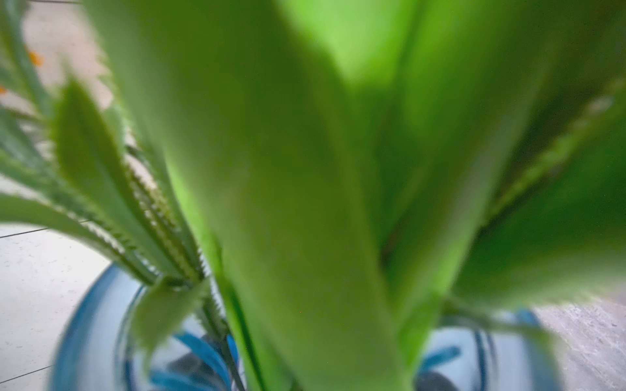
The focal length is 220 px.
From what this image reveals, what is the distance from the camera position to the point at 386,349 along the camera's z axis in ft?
0.250

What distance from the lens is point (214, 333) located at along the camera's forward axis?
0.094 meters

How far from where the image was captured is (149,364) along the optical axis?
8.2 cm
